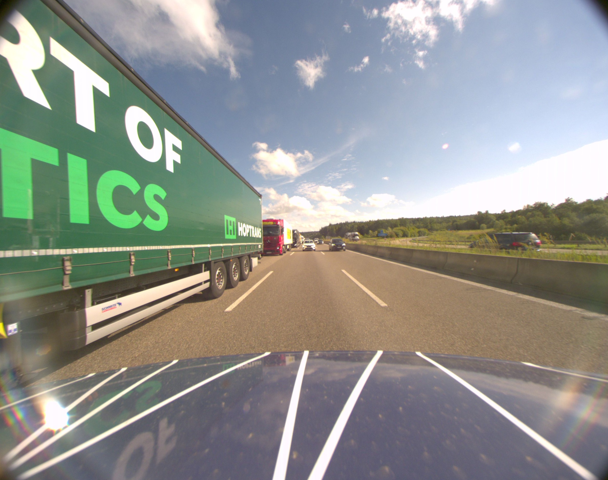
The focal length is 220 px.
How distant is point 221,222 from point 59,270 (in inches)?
159

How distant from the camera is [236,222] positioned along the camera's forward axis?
7438mm

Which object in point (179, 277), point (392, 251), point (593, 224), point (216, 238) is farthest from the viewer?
point (593, 224)

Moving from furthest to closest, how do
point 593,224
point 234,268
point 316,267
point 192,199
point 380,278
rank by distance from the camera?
point 593,224 → point 316,267 → point 380,278 → point 234,268 → point 192,199

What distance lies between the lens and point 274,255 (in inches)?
969

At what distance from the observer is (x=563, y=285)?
5.56 metres

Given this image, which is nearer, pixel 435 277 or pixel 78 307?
pixel 78 307

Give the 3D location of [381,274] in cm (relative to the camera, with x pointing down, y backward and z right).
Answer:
(160, -1011, 361)

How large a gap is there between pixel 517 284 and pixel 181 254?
30.8 feet

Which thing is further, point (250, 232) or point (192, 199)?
point (250, 232)

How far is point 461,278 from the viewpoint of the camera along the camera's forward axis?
338 inches

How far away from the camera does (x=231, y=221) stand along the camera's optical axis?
6900 mm

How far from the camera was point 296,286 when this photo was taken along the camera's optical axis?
780 cm

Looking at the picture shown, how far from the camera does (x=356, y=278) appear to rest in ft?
29.9

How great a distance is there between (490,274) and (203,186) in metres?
9.83

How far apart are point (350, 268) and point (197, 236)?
29.6ft

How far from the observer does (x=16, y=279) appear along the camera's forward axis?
1.83 m

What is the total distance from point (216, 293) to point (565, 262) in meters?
9.95

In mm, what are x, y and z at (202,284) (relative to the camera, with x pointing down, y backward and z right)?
(1017, -5039, -2331)

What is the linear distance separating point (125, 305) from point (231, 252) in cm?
346

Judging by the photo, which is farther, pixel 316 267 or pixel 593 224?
pixel 593 224

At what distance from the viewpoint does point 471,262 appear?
880cm

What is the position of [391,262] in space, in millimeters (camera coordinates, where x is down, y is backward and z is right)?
(1514, -14736, 5936)
